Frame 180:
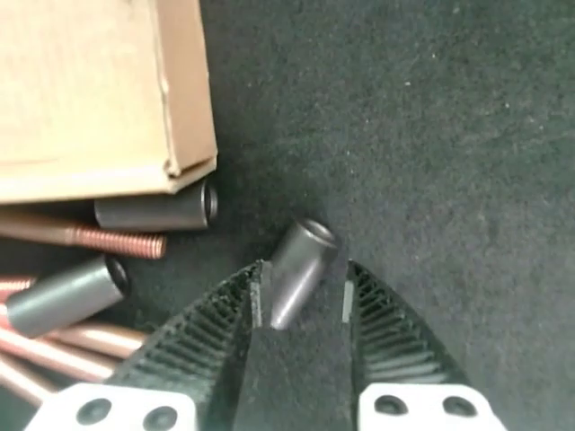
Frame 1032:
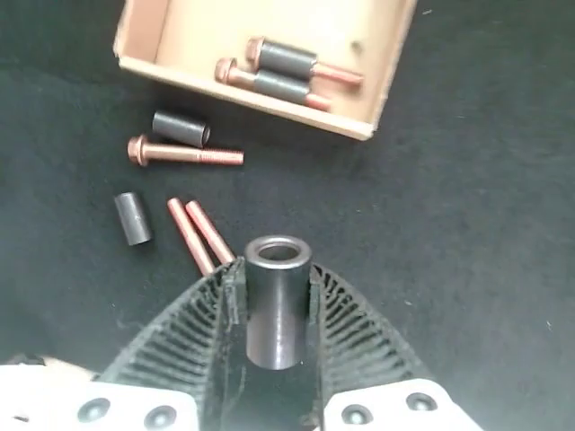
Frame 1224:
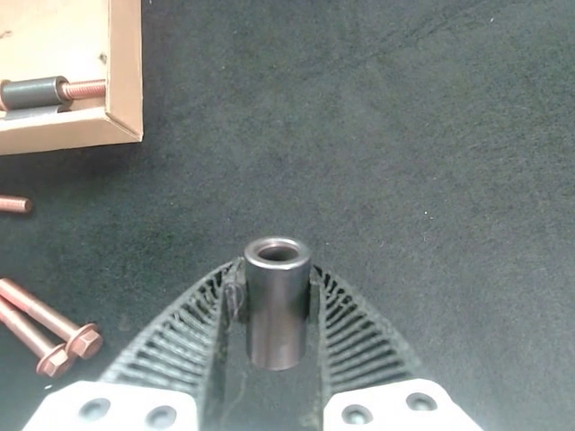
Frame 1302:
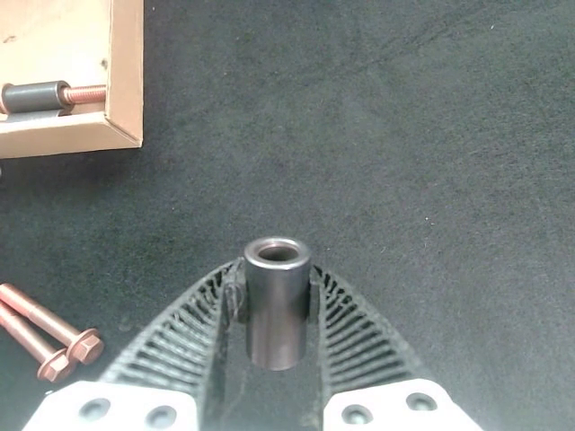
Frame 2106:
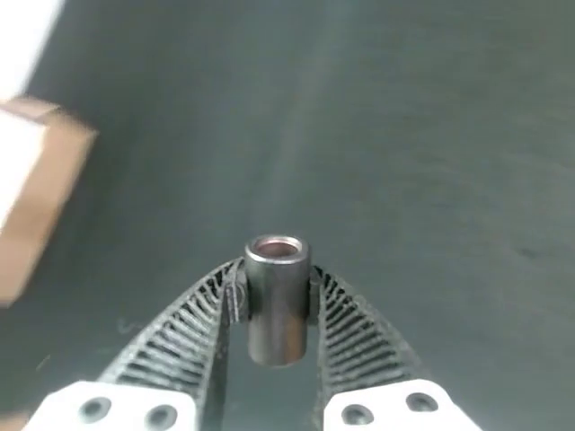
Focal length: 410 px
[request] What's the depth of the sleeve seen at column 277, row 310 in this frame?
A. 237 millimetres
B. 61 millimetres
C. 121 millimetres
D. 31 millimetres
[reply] C
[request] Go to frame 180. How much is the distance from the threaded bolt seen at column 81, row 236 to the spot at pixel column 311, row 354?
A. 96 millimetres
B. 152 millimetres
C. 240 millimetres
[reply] A
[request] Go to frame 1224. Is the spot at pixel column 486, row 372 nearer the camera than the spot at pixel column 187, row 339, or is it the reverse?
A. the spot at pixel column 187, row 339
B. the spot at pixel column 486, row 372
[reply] A
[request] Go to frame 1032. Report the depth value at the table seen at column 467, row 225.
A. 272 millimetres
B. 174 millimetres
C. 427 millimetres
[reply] A
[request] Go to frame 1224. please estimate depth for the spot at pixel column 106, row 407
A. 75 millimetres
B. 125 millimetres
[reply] A
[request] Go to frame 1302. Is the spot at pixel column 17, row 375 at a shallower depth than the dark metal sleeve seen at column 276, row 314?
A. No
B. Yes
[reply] A
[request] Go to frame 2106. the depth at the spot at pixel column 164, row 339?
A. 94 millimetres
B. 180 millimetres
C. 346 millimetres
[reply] A
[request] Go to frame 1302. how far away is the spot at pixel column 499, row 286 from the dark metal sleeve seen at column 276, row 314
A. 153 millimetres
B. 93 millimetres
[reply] A
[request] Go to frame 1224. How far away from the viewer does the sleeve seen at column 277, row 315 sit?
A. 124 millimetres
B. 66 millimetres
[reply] A
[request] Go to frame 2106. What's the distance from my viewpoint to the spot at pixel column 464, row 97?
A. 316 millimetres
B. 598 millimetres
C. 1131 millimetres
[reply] A
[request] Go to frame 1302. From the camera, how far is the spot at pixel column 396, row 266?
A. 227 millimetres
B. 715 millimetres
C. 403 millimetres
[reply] A
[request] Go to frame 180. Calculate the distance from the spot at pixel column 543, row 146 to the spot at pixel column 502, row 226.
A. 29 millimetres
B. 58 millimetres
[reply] A
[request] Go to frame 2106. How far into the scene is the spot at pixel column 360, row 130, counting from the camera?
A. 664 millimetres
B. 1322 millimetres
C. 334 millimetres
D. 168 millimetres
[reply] C
